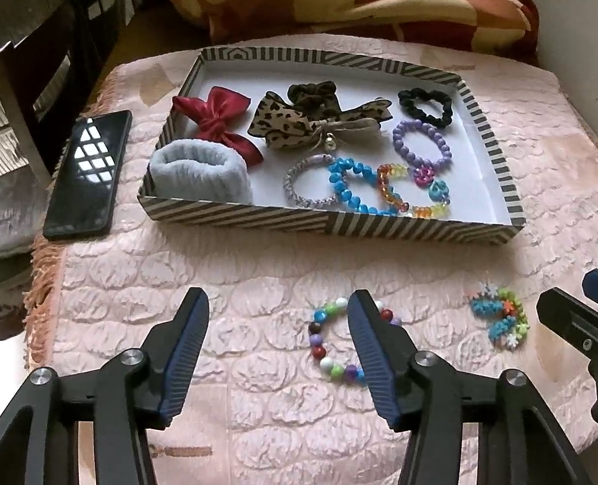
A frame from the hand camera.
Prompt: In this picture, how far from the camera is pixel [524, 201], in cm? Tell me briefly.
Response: The estimated depth of pixel [524, 201] from the camera is 29.2cm.

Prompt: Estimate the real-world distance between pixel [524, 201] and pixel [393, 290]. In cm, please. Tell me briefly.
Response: A string stretched from pixel [524, 201] to pixel [393, 290] would measure 20.2cm.

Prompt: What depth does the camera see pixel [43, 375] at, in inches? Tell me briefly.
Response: The camera is separated from pixel [43, 375] by 2.4in.

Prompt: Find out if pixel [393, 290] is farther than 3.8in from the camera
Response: yes

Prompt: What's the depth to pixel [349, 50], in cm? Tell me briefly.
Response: Pixel [349, 50] sits 35.7cm from the camera.

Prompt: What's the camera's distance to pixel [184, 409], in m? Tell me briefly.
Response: Along the camera's viewing axis, pixel [184, 409] is 0.188m out.

